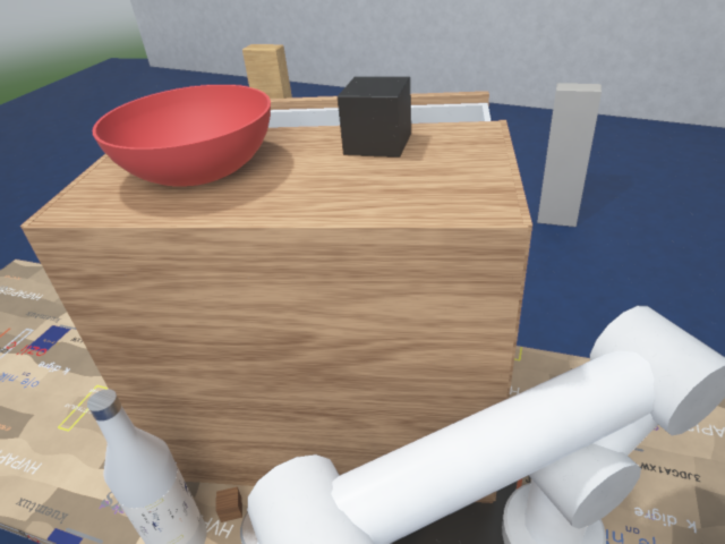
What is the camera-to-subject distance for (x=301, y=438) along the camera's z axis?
722mm

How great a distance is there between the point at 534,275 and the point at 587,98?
749mm

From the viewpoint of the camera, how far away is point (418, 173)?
587 mm

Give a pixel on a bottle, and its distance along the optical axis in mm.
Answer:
(145,477), 617 mm

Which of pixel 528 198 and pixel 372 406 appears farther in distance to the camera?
pixel 528 198

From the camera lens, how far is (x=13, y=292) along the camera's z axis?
126.9cm

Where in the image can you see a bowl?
(186, 126)

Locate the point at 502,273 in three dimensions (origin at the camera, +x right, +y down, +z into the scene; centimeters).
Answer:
(13.6, 0.2, 51.9)

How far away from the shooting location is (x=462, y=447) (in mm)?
515

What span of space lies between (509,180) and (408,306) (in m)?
0.17

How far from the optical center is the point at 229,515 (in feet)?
2.50

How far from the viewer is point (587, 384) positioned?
0.55 m

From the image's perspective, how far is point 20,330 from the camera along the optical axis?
115.4cm

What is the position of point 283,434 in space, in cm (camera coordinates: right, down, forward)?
(-10.7, 22.1, 72.2)

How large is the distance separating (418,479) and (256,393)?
0.26m

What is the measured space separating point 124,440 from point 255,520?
0.640ft

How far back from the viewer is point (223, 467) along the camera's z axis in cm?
79.0

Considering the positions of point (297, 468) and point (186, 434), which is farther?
point (186, 434)

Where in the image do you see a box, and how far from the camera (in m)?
(375,116), 0.600 m

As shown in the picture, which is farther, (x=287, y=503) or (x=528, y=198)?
(x=528, y=198)

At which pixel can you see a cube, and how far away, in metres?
(229, 504), 0.757 metres
